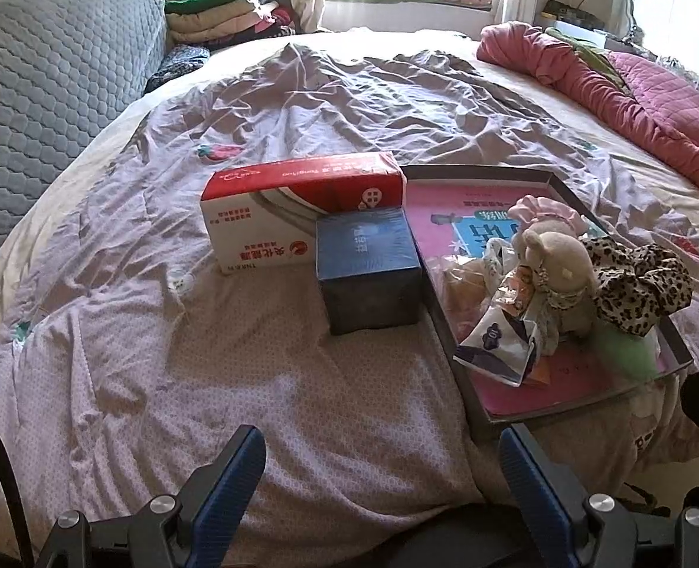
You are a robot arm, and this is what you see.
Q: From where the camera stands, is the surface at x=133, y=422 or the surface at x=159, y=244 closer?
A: Looks like the surface at x=133, y=422.
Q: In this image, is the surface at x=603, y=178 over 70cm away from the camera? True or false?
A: False
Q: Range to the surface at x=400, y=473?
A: The camera is 20.2cm from the surface at x=400, y=473.
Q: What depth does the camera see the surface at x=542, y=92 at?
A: Looks like 83.7cm.
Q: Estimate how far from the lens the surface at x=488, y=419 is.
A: It's about 19.4cm away.
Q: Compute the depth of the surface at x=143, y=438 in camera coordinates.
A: Looks like 21.2cm.
